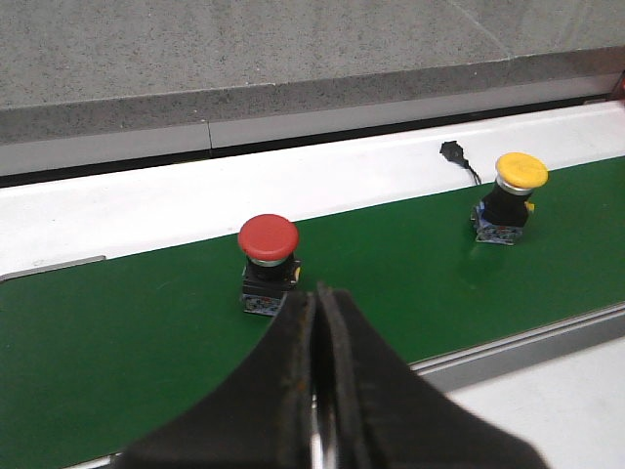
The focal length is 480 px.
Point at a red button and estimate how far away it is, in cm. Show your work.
Pixel: (268, 236)
Endpoints: (238, 237), (298, 237)
Size in pixels = 298 - 238 = 60 px
True size ≈ 3.8 cm
Depth = focal length · true size / size in pixels = 480 · 3.8 / 60 = 30.4 cm
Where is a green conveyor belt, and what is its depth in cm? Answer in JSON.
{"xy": [113, 344], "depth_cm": 32.7}
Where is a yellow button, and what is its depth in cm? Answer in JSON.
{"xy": [523, 171], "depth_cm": 36.2}
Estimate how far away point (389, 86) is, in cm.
55.8
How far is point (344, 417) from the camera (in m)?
0.072
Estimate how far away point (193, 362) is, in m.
0.321
